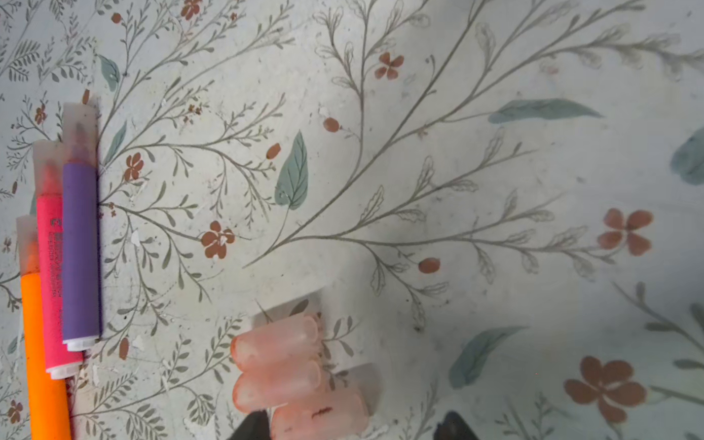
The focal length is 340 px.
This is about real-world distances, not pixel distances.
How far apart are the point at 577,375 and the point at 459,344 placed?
0.118 feet

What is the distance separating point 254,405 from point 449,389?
0.249 ft

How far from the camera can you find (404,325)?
127mm

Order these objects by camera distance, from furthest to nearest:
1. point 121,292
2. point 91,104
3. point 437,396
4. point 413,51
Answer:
1. point 91,104
2. point 121,292
3. point 413,51
4. point 437,396

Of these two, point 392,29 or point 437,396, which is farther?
point 392,29

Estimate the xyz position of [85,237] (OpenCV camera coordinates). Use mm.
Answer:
(-147, 9, 190)

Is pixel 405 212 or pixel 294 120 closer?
pixel 405 212

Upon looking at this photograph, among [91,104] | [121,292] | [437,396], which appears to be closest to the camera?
[437,396]

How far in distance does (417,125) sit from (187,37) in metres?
0.14

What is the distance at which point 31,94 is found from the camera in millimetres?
246

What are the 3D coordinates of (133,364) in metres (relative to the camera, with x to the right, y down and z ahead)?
(-0.114, 0.071, 0.175)

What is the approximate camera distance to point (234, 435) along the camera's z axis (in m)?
0.08

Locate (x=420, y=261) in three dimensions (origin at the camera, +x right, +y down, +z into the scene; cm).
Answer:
(2.6, 1.5, 12.9)

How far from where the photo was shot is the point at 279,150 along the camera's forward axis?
0.525 feet

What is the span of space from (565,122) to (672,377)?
0.261ft

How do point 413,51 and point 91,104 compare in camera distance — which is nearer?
point 413,51

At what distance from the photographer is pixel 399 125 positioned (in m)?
0.14

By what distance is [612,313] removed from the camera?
0.342ft

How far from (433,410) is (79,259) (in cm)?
19.5

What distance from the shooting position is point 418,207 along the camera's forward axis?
0.13m

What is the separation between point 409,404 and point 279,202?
0.10 metres

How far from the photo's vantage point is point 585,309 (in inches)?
4.21

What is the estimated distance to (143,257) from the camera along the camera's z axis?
0.600 ft
